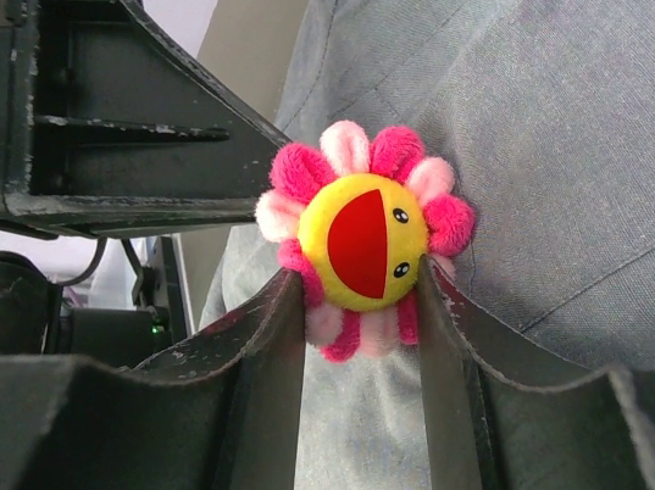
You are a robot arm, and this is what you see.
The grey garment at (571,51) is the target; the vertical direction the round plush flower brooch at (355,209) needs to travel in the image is up.
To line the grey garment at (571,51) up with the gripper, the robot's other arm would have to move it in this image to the left.
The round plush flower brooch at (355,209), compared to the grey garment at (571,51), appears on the left side in the image.
